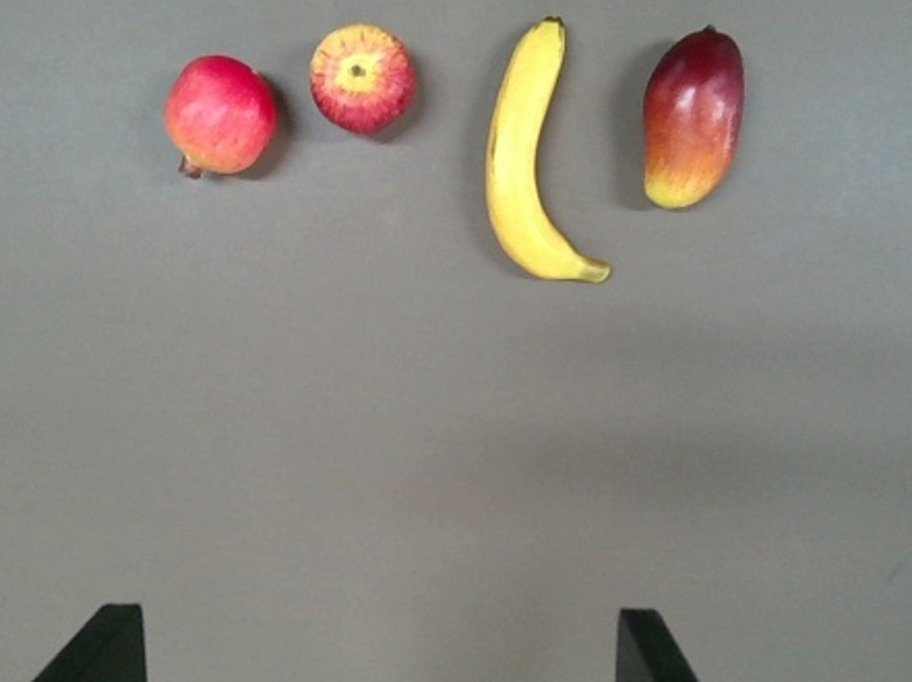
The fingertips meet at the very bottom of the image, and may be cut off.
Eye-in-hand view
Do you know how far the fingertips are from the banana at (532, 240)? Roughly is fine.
Estimated at 45 centimetres.
